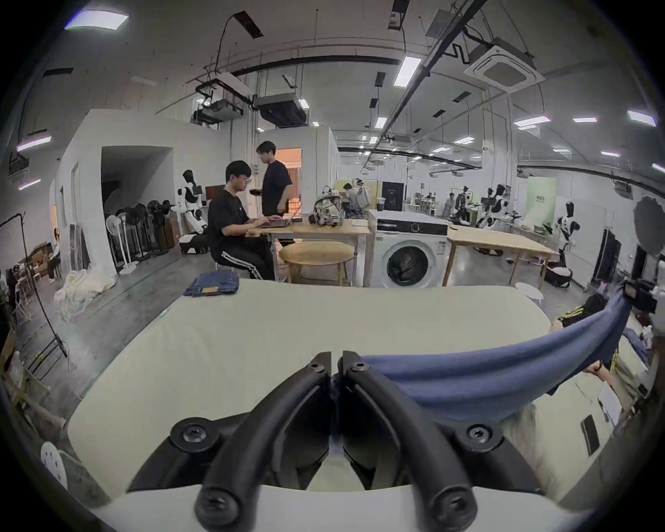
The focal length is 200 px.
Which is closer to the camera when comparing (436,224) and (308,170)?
(436,224)

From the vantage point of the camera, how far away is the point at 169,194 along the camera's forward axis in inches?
132.17

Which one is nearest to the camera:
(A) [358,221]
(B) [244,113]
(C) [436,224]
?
(C) [436,224]

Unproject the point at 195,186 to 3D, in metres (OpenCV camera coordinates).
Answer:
(-2.487, -1.444, 2.839)

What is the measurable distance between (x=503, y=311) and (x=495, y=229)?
12.884 ft

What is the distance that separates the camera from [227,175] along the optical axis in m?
1.387

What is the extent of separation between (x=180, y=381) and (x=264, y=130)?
276.39 inches

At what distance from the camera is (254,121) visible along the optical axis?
188.76 inches

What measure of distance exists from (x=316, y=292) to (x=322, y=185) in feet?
18.541

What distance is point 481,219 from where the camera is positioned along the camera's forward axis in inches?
169.76

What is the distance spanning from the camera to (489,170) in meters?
4.549

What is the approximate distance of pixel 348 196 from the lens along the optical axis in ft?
19.185

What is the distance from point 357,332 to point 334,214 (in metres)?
1.117

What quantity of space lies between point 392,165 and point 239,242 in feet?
25.074

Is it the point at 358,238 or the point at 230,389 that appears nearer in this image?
the point at 230,389

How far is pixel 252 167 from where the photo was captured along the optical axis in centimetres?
532.2

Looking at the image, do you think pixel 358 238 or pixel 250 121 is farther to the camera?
pixel 250 121

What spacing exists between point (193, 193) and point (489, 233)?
4.475 meters

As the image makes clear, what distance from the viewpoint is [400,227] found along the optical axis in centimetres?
137.4

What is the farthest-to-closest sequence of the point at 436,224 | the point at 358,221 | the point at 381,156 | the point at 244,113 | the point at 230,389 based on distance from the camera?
the point at 381,156 > the point at 244,113 > the point at 358,221 > the point at 436,224 > the point at 230,389

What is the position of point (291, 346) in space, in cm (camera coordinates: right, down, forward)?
(-13.5, 26.3, 60.0)

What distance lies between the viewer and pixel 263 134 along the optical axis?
17.218ft

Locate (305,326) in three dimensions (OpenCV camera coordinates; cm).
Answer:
(-10.1, 22.2, 70.6)
